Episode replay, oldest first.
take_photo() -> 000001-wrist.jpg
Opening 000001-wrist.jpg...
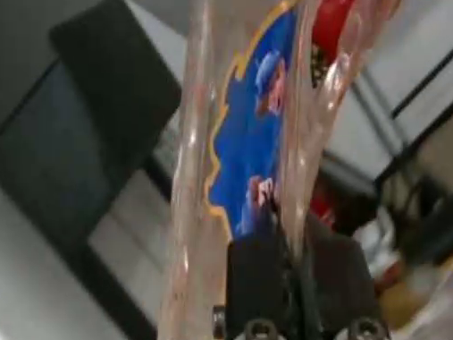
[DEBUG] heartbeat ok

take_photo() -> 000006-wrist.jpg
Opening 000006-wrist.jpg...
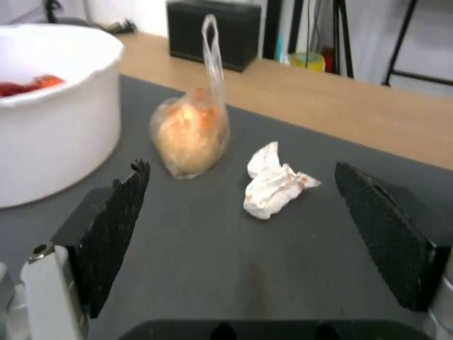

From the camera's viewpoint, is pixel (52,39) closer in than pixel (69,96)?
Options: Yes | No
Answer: No
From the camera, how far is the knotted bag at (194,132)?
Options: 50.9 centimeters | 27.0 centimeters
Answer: 27.0 centimeters
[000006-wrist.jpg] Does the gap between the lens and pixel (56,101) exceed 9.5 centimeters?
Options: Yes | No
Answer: Yes
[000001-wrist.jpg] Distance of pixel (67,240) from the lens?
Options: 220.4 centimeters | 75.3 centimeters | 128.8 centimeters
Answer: 75.3 centimeters
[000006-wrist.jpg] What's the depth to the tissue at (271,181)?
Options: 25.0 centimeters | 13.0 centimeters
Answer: 25.0 centimeters
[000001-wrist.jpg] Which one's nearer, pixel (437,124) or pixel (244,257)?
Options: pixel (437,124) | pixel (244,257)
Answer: pixel (244,257)
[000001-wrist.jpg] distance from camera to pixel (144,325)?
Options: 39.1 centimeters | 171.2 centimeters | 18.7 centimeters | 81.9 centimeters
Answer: 81.9 centimeters
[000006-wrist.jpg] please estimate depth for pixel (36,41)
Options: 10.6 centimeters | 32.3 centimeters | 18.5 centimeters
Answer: 32.3 centimeters
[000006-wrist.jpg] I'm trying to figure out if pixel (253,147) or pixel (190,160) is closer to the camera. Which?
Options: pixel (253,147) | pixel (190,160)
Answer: pixel (190,160)
